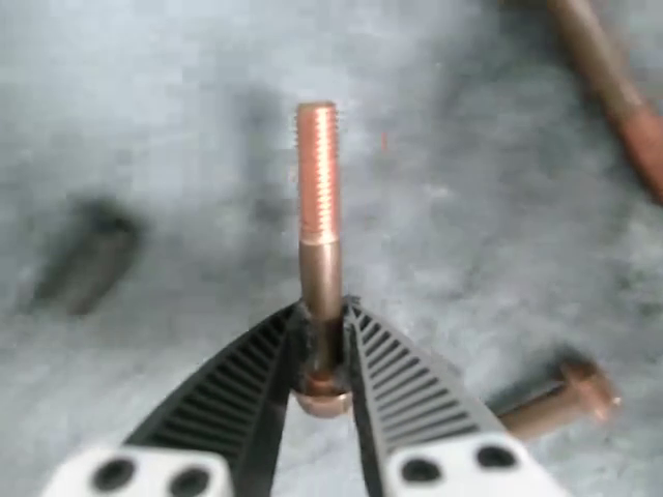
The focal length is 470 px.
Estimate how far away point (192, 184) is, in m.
0.131
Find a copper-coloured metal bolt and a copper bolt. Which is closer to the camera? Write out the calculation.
Copper-coloured metal bolt: pixel (599, 61), depth ≈ 10.8 cm
Copper bolt: pixel (585, 392), depth ≈ 13.2 cm
Depths: 10.8 < 13.2
Closer: copper-coloured metal bolt
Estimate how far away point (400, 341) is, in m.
0.107
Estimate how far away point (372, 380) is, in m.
0.096
